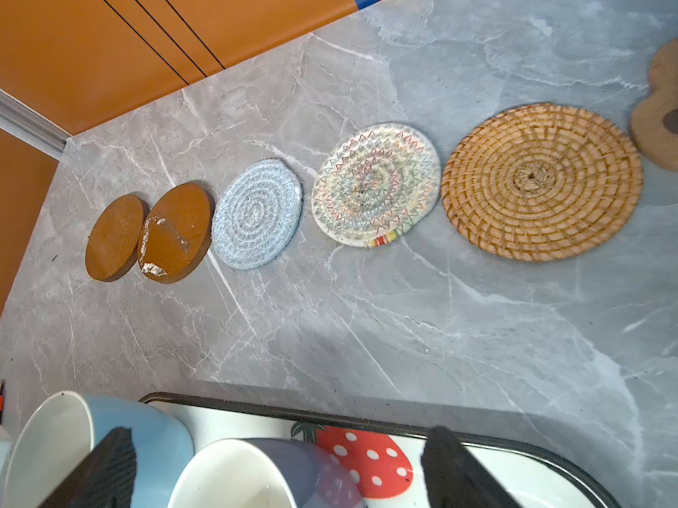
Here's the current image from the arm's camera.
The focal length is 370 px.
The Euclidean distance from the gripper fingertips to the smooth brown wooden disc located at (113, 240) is 42.9 centimeters.
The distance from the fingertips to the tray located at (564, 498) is 17.1 centimeters.
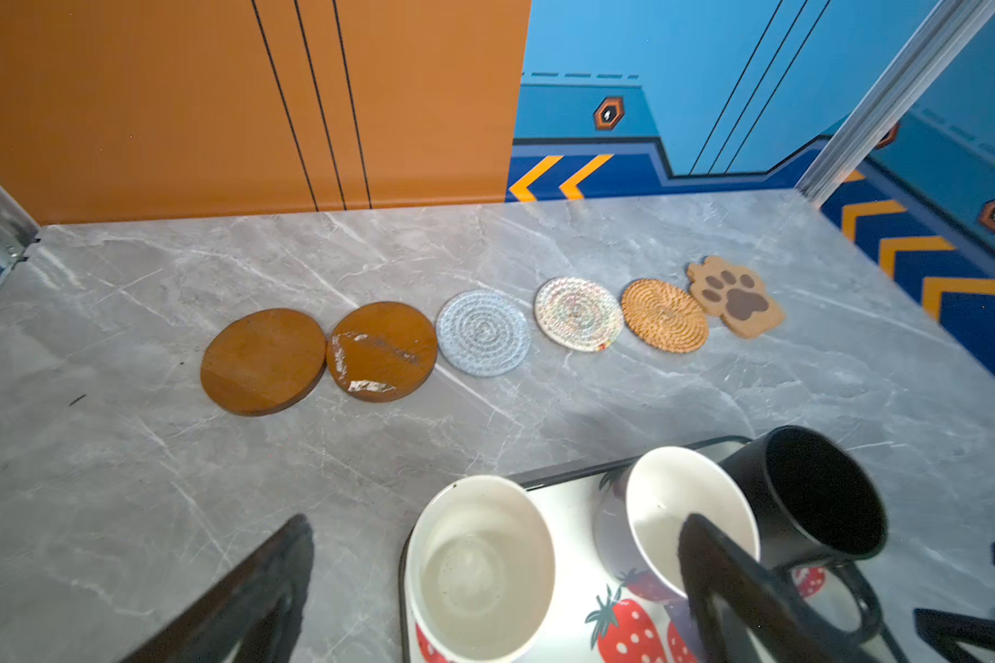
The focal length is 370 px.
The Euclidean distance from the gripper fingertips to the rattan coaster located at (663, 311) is 42.4 centimeters.
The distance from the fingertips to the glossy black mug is 32.9 centimeters.
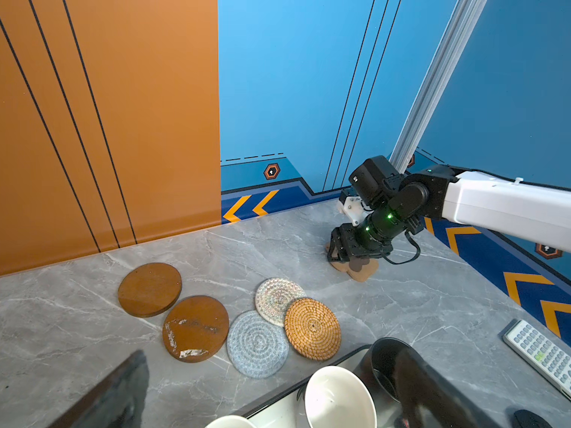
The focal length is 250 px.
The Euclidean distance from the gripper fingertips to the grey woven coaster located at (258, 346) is 36.8 centimeters.
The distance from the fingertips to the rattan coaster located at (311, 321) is 39.9 centimeters.
